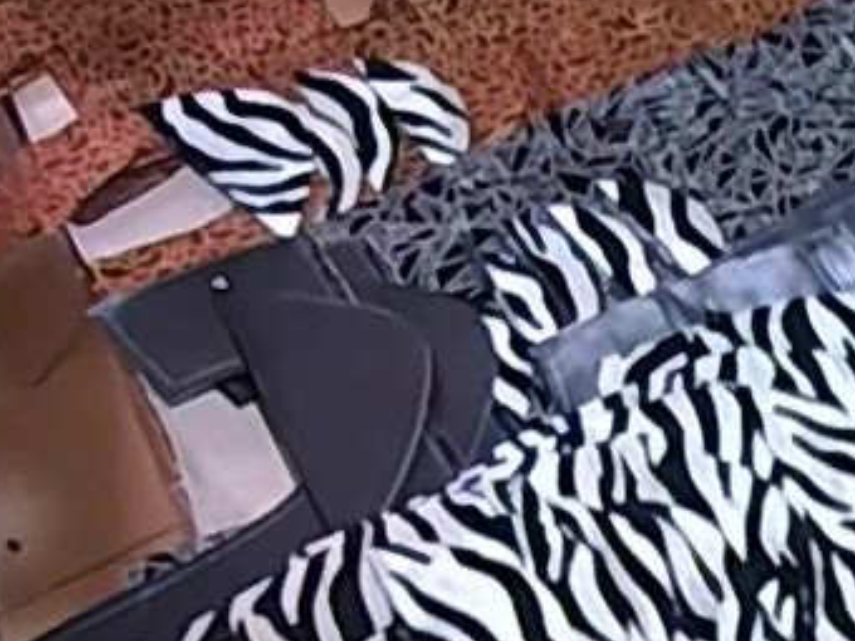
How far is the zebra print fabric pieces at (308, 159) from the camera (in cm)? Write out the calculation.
Edge pixels: (182, 163), (469, 113)
Actual size ≈ 14.1 cm
Apparent size = √((469 - 182)² + (163 - 113)²) = 291 px
Focal length ≈ 1480 px
Depth = focal length · actual size / apparent size = 1480 · 14.1 / 291 = 71.7 cm
